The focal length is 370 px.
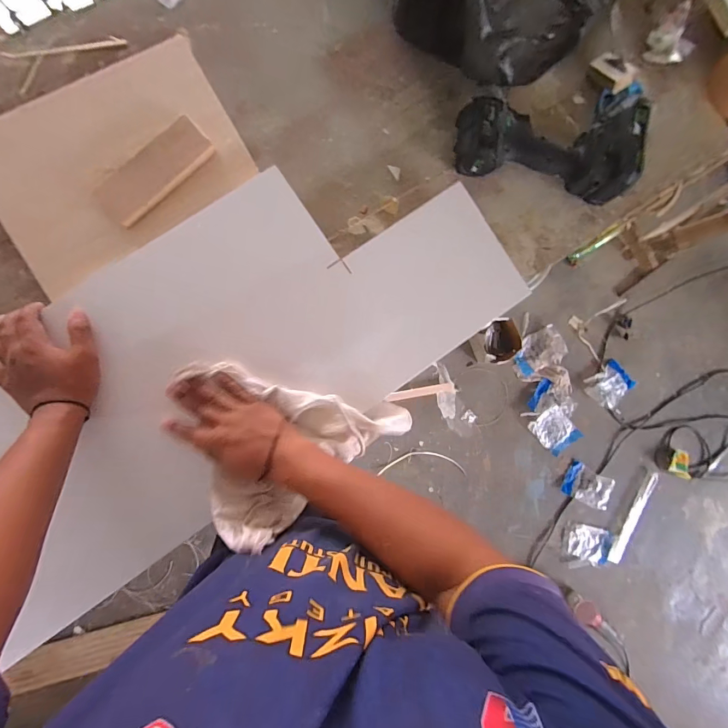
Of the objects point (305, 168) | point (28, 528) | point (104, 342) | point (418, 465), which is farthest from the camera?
point (418, 465)

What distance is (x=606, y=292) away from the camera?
1.420 m

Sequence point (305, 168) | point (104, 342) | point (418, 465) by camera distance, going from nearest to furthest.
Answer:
point (104, 342) < point (305, 168) < point (418, 465)

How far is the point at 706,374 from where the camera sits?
147.2cm

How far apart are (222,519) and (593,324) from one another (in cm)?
149.6

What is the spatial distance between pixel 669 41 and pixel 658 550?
1.702 metres

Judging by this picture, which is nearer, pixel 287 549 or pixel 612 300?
pixel 287 549

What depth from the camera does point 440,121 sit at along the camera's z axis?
0.528 meters

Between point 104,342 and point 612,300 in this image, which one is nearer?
point 104,342

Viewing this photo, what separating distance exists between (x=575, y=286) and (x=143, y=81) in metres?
1.485

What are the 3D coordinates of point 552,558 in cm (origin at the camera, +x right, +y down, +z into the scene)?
(71.4, 73.8, 138.9)

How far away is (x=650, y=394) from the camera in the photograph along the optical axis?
1461mm

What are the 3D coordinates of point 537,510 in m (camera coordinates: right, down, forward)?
(0.664, 0.561, 1.402)

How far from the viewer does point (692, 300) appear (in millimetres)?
1410

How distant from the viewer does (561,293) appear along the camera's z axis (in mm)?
1430

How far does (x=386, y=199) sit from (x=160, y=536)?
21.14 inches

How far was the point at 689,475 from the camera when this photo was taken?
1.446 metres

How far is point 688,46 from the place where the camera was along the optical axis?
21.90 inches

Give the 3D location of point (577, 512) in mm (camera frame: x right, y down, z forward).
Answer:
(823, 571, 1410)

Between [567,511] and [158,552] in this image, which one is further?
[567,511]

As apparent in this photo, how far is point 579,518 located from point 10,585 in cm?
163.7

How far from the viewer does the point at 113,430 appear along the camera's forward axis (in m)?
0.435

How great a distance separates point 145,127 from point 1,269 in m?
0.256
